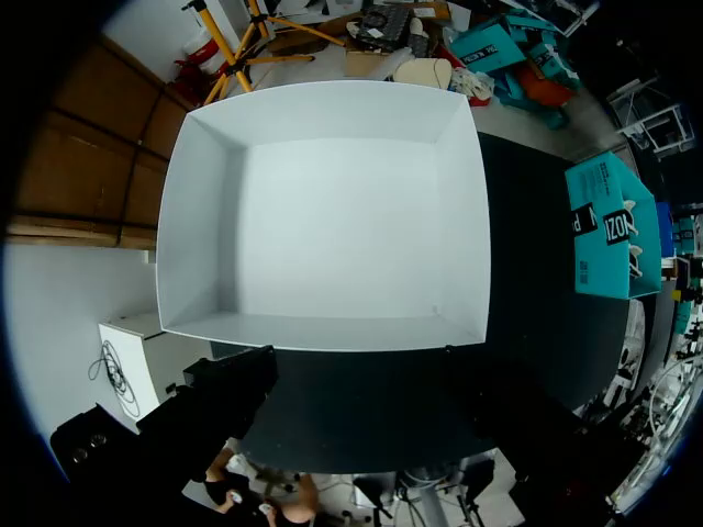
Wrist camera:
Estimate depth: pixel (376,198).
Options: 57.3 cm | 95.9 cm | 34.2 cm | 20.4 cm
34.2 cm
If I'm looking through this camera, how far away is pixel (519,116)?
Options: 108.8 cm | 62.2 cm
108.8 cm
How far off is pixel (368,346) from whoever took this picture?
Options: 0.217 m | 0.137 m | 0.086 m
0.217 m
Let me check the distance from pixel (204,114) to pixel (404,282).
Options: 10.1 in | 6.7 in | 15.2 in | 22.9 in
15.2 in
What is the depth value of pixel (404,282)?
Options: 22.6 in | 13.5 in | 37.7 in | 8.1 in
13.5 in
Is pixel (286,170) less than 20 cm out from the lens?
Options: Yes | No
No
